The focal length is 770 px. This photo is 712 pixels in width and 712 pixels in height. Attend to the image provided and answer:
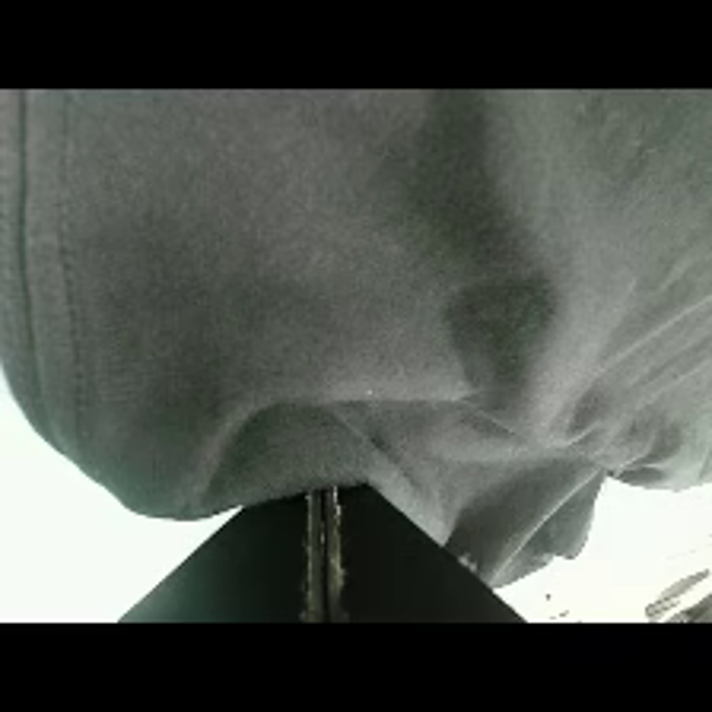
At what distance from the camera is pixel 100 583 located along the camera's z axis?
0.198 meters

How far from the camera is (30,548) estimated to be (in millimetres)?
175

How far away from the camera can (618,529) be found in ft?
1.337

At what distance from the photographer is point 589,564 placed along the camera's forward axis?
43.5 centimetres

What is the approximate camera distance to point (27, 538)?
6.78 inches
